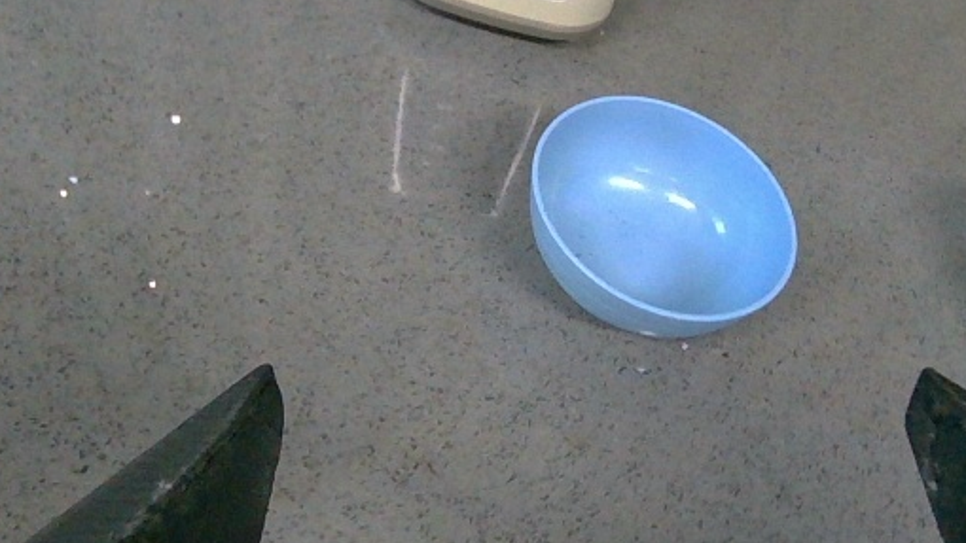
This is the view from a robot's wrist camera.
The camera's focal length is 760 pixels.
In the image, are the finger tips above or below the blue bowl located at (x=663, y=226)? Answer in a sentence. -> In the image, the finger tips are below the blue bowl located at (x=663, y=226).
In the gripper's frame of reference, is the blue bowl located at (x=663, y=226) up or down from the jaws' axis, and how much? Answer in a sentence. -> Go 136 millimetres down.
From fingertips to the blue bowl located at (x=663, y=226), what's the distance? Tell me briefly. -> Approximately 329 millimetres.
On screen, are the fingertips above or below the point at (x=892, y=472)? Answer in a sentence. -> In the image, the fingertips are above the point at (x=892, y=472).
